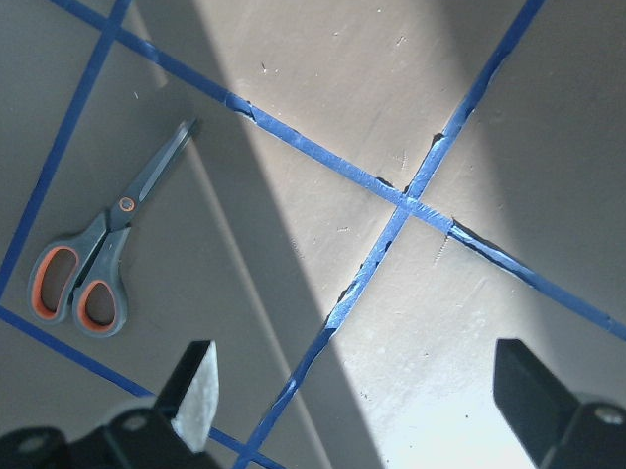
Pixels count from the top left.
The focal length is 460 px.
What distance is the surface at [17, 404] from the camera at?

38.0 cm.

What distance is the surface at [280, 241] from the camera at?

33.7 cm.

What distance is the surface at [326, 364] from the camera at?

35.2 cm.

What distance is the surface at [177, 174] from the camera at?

33.4 cm.

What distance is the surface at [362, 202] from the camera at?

32.7 cm.

